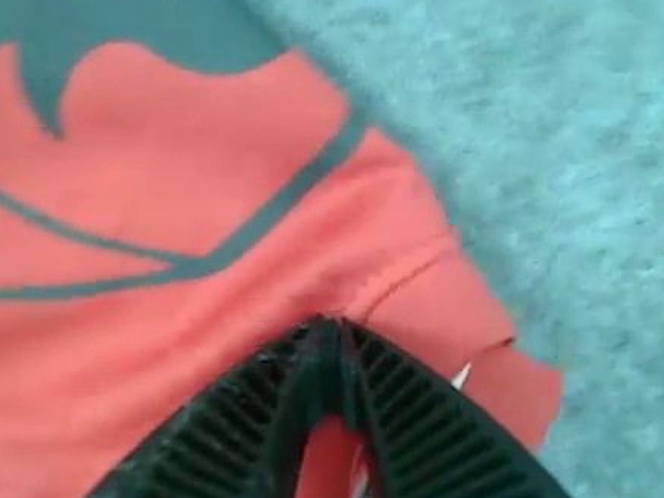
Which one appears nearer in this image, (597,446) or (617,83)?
(617,83)

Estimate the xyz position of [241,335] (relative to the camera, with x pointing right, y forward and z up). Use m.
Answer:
(-0.017, 0.134, -0.017)

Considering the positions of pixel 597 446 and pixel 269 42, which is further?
pixel 597 446

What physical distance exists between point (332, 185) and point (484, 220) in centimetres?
3.0

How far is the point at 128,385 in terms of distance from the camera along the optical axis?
0.139m

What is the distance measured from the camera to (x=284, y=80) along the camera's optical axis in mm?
120

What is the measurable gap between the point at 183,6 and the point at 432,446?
8.1cm

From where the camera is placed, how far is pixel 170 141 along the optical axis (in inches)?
4.87

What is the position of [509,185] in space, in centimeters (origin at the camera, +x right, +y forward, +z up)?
(3.3, 12.9, 1.2)

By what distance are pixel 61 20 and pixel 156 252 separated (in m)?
0.042

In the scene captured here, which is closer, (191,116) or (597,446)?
(191,116)

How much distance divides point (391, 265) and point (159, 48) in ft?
0.181

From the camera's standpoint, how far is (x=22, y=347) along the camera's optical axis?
13.7 cm

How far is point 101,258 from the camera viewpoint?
0.432 ft

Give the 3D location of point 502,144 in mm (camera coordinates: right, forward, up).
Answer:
(31, 126, 19)

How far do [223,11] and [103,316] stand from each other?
6.1 cm

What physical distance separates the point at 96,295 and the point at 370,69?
0.067 metres

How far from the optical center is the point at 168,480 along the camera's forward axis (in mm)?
93

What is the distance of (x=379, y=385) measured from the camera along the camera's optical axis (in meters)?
0.111

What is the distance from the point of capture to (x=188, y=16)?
0.385ft

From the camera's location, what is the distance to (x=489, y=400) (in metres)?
0.134
